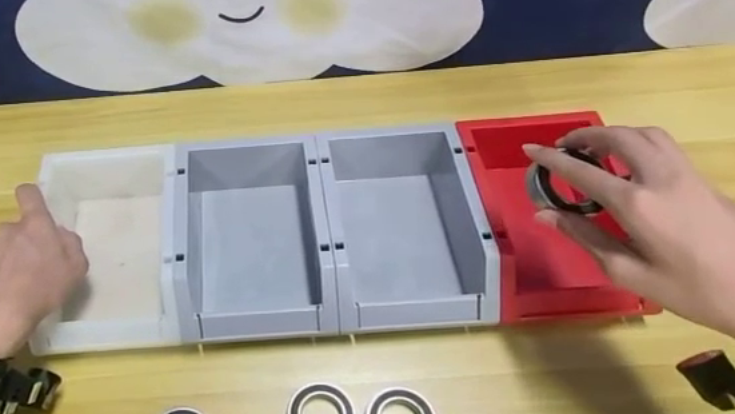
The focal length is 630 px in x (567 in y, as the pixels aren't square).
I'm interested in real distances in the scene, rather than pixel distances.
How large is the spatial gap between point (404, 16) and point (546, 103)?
169 millimetres

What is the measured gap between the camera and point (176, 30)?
23.19 inches

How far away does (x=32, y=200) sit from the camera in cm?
47.6

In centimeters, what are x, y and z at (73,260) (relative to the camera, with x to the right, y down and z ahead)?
(-22.7, 4.8, 46.5)

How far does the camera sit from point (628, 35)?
712mm

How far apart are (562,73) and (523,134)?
184mm

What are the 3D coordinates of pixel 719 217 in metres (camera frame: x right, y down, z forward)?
(0.169, 0.003, 0.347)

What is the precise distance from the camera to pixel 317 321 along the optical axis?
50.1 centimetres

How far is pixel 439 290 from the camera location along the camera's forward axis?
1.826 feet

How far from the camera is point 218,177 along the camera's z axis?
57.2cm

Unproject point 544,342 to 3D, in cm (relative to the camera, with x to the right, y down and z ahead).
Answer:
(13.5, 11.5, 54.5)

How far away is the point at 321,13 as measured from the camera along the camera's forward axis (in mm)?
606

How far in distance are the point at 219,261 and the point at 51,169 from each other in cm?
17.3

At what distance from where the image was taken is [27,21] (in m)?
0.540

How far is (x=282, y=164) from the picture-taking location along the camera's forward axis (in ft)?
1.865
